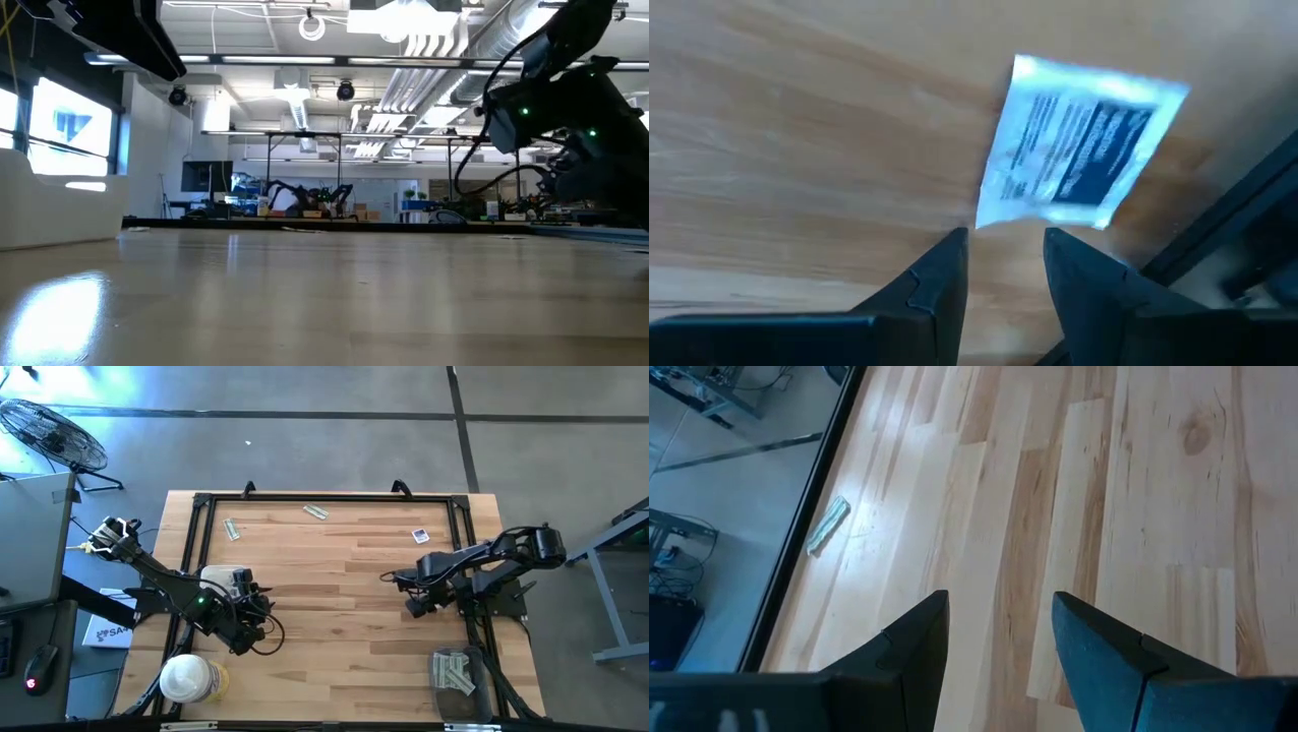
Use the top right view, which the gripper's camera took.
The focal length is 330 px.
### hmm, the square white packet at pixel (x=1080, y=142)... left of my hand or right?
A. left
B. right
B. right

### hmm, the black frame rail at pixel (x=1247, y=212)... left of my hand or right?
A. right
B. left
A. right

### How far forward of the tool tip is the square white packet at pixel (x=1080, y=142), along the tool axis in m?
0.008 m

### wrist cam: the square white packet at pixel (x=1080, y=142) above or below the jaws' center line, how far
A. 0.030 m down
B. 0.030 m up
B. 0.030 m up

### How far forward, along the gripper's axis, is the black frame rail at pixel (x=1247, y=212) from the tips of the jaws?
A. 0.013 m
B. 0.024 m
B. 0.024 m

